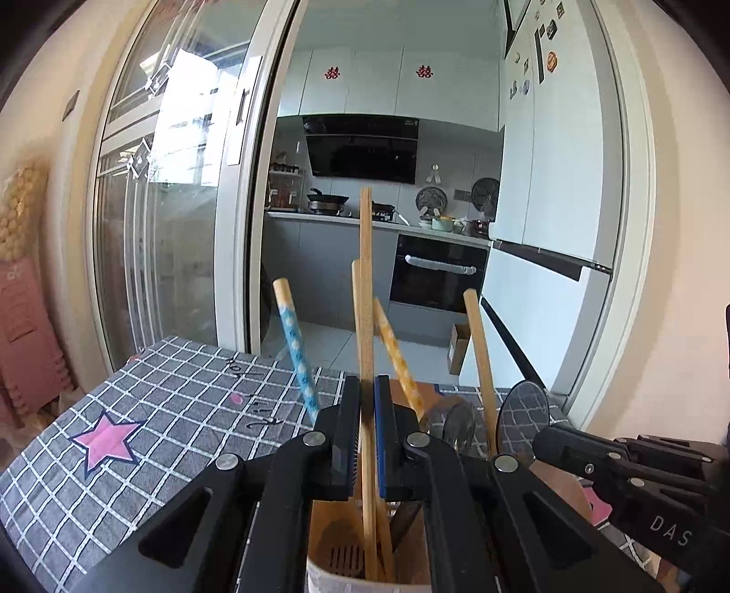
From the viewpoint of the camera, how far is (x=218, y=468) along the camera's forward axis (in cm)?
6.1

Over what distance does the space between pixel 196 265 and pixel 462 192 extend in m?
2.09

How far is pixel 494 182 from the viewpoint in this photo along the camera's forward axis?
1966mm

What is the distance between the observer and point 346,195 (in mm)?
2208

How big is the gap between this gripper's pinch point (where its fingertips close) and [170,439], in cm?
28.9

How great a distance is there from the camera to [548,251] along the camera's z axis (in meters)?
0.60

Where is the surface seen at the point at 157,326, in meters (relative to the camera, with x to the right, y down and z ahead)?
(-0.541, 0.037, 0.574)

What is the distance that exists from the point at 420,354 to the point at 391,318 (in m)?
0.33

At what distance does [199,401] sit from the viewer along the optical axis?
328 mm

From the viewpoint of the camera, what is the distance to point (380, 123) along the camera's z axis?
172.4 cm

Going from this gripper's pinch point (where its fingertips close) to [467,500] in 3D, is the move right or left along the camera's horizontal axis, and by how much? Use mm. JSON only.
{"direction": "right", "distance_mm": 24}

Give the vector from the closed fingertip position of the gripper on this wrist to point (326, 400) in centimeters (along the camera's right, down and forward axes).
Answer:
(-6.0, 9.4, 26.2)

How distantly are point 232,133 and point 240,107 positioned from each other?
2.00 inches

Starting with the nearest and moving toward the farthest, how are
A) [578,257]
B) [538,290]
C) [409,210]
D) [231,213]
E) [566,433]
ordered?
[566,433] → [231,213] → [578,257] → [538,290] → [409,210]

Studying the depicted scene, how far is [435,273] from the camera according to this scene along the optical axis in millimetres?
1795

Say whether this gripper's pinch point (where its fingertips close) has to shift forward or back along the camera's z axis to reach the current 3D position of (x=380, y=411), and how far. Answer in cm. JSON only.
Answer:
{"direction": "back", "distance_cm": 3.5}

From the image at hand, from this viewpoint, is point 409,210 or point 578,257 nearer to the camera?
point 578,257

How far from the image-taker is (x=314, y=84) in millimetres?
1620

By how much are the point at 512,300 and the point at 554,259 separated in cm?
29.8

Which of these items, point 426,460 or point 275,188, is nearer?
point 426,460

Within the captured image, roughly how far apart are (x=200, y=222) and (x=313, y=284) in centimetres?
149.8

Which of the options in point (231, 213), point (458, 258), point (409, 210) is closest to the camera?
point (231, 213)

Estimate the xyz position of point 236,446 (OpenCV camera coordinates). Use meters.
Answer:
(-0.152, 0.155, 0.272)

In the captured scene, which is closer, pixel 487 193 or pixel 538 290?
pixel 538 290

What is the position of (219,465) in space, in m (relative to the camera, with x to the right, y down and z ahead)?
(-0.041, 0.043, 0.062)

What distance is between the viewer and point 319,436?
80 millimetres

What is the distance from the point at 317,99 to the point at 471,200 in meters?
1.47
